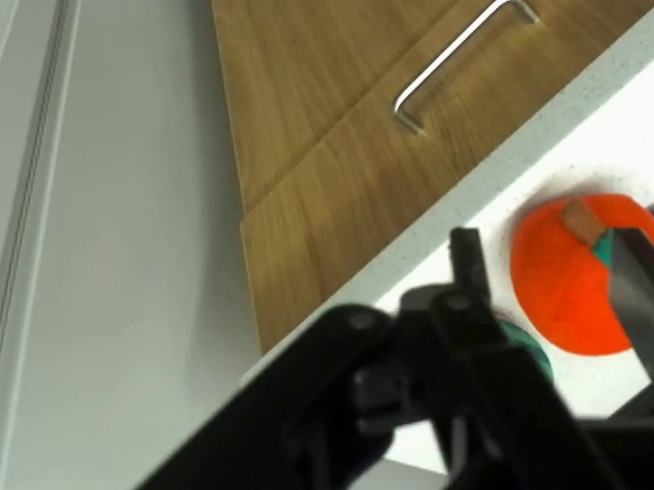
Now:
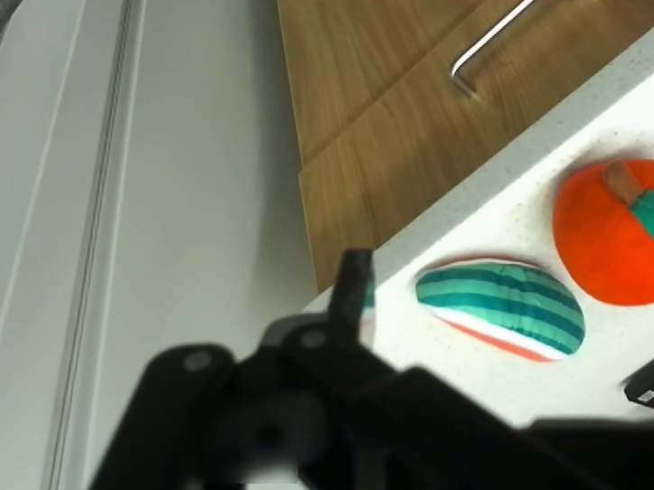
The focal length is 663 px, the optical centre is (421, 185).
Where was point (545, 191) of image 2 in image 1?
[501, 232]
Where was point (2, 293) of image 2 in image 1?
out of view
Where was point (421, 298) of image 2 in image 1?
hidden
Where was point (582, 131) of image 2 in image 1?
[535, 166]
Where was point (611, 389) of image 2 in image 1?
hidden
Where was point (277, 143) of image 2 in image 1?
[221, 189]
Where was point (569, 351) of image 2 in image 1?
hidden
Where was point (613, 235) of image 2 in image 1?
[576, 280]
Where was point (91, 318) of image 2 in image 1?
out of view
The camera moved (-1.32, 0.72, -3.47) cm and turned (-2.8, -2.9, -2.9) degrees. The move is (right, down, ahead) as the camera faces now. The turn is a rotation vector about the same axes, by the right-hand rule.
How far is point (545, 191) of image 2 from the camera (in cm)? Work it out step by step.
Match in image 1: (501, 232)
Lens distortion: small
With the camera's turn undone = (501, 232) rotated by (2.8, 2.9, 2.9) degrees = (533, 205)
Shift in y = 205 − 191 = 14 px
Pixels from centre = 205 − 185 = 20 px
Depth = (focal length × move down − pixels from centre × move ahead) ÷ shift = (663 × 0.72 − 20 × (-3.47)) ÷ 14 = (477.36 − (-69.4)) ÷ 14 = 546.76 ÷ 14 = 39.1 cm
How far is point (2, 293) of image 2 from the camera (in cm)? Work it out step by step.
Match in image 1: out of view, so can't triangulate
Depth ≈ 41.1 cm
